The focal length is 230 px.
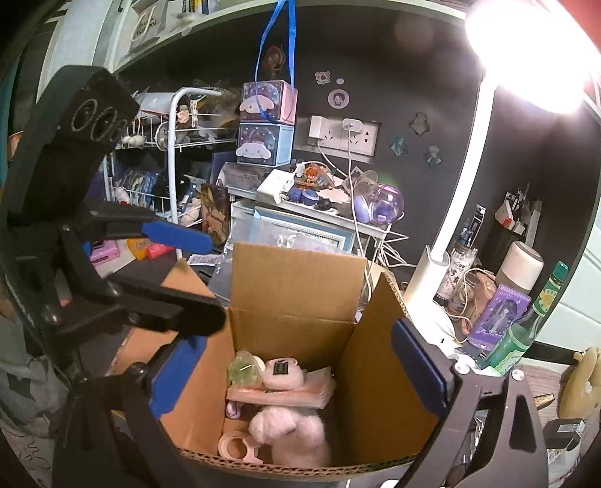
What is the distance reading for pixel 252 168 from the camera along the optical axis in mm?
414

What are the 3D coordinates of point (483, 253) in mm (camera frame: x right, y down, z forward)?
(412, -1, 394)

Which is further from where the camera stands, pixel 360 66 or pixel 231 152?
pixel 231 152

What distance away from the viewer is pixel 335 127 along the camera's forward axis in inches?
18.78

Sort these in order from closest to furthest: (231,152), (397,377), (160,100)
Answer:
1. (397,377)
2. (160,100)
3. (231,152)

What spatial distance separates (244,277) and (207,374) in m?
0.10

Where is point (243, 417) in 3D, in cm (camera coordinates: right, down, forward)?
(-6.3, 18.4, 20.5)

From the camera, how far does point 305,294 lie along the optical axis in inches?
8.80

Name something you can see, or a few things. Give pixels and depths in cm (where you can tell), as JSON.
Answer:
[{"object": "pink plush", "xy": [285, 431], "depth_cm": 16.5}, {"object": "small clear greenish container", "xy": [246, 369]}, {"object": "purple box", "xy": [499, 315]}, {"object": "pink flat box", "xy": [278, 395], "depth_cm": 19.5}, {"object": "white wire rack", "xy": [173, 149]}, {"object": "tape roll", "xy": [236, 446], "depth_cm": 17.3}]

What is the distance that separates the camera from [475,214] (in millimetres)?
376

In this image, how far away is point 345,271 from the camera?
0.22 m

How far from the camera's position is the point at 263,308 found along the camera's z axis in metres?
0.23

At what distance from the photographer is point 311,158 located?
20.67 inches

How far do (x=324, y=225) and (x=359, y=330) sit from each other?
213mm

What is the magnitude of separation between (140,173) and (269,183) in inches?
16.22

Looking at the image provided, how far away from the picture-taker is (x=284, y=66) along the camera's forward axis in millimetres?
356

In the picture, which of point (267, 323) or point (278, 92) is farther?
point (278, 92)

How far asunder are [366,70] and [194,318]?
1.837 ft
